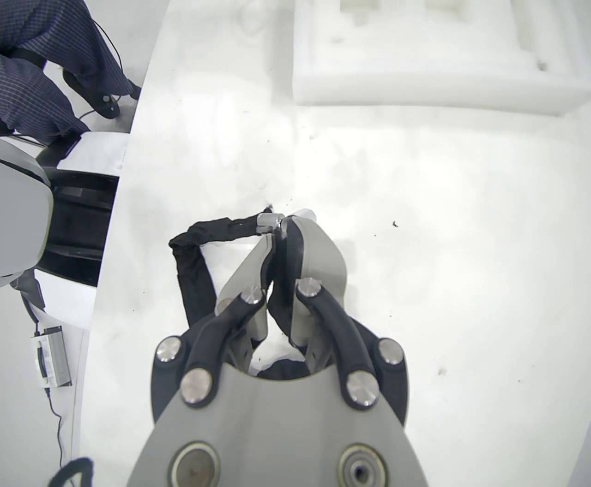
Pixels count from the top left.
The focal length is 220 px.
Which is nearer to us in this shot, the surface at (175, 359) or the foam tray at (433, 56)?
The surface at (175, 359).
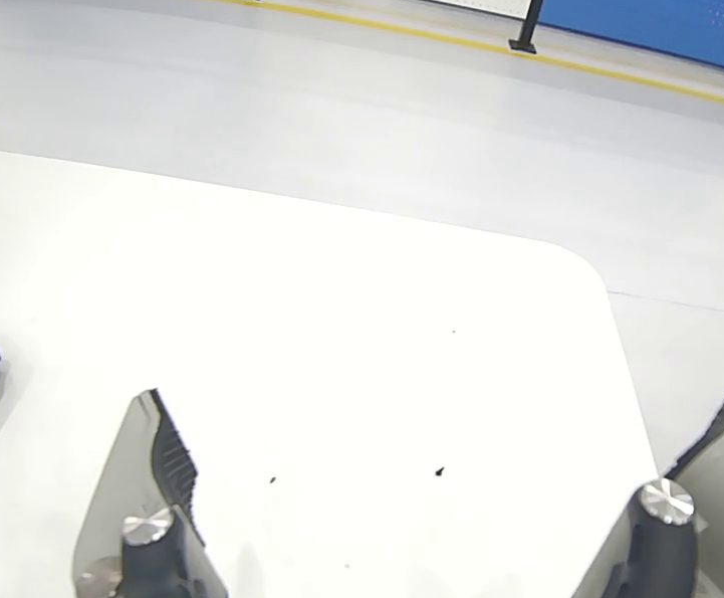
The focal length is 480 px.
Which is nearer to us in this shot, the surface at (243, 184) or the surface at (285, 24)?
The surface at (243, 184).
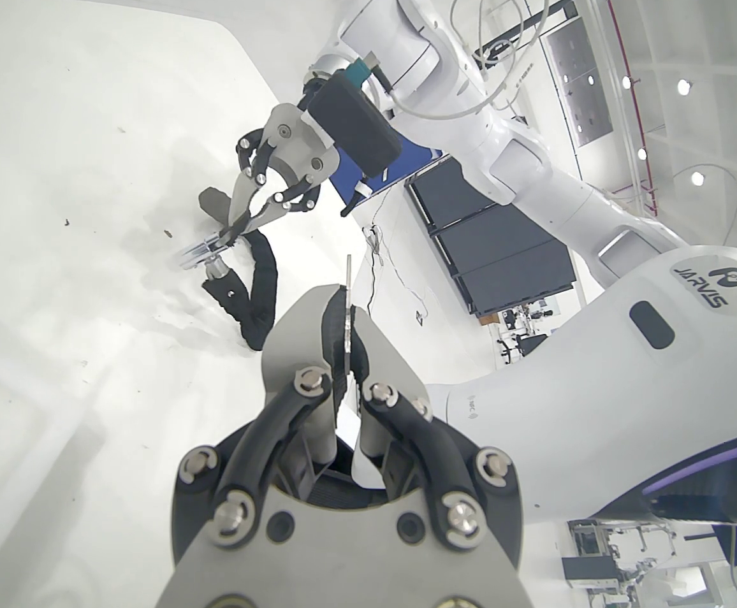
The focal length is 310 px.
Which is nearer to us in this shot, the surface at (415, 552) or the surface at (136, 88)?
The surface at (415, 552).
